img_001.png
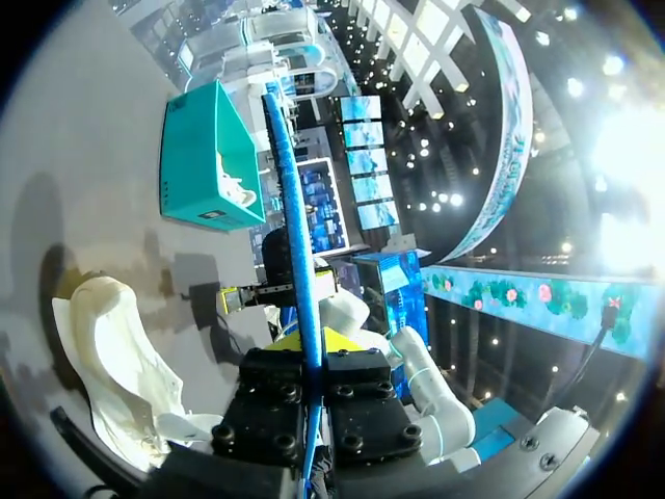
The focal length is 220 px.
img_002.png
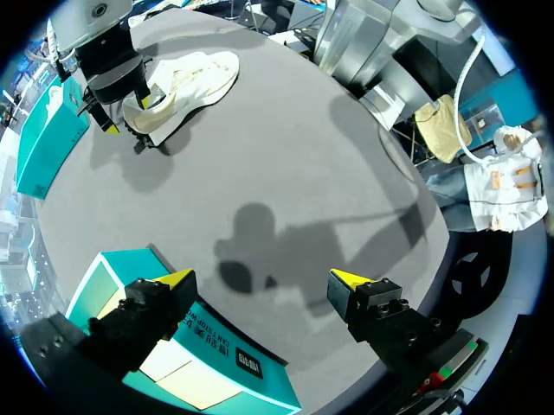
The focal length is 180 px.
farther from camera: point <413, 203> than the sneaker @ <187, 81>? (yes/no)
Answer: yes
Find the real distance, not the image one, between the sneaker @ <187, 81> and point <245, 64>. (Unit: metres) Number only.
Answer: 0.21
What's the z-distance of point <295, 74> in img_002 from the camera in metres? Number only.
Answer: 0.39
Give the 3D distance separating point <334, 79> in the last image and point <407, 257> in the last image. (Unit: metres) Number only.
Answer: 0.52
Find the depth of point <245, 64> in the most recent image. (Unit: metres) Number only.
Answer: 0.37
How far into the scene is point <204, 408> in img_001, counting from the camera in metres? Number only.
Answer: 0.30
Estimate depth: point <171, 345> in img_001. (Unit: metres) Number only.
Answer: 0.29
